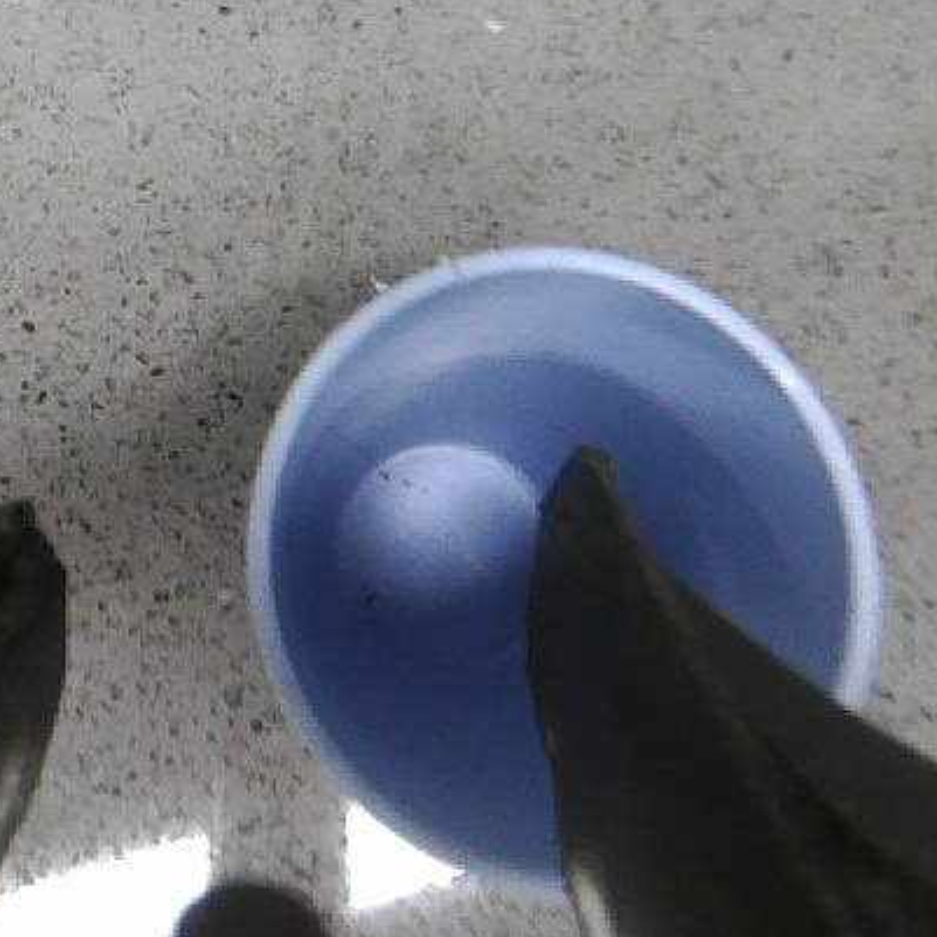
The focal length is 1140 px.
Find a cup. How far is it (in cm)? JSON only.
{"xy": [421, 438], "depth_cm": 24.7}
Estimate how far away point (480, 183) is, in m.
0.27
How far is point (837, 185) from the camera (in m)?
0.27
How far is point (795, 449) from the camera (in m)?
0.15
